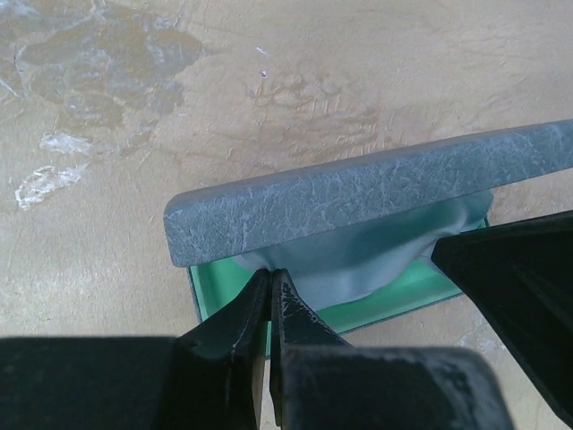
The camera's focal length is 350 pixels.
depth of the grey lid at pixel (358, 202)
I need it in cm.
roughly 10.3 centimeters
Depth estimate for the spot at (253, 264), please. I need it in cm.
roughly 15.1 centimeters
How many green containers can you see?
Just one
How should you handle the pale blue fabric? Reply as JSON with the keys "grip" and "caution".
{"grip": "pinch a loose fold gently between the fingertips", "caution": "lift slowly so it doesn't snag on the edges around it"}
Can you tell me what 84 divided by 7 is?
12
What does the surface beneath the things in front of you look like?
It is a worn, beige-brown surface with scuffs and some paler patches.
